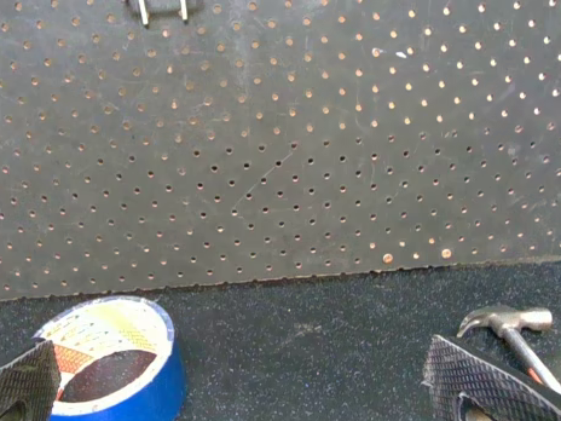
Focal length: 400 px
Operator: how far left or right do the fingers have to go to be in line with the hammer at column 512, row 333
a) right: 18 cm
b) left: 18 cm
Robot: a) right: 18 cm
Operator: how far left or right do the fingers have to go to be in line with the tape at column 105, row 362
a) left: 10 cm
b) right: 10 cm
Robot: a) left: 10 cm
Operator: How far is the tape at column 105, row 362 beyond where the jaws currently end, along the gripper axis?
a) 6 cm
b) 9 cm
c) 13 cm
Robot: c) 13 cm
Operator: How far in front of the end effector tip, along its axis, is the hammer at column 512, row 333?
a) 13 cm
b) 8 cm
c) 36 cm
d) 22 cm
Robot: a) 13 cm
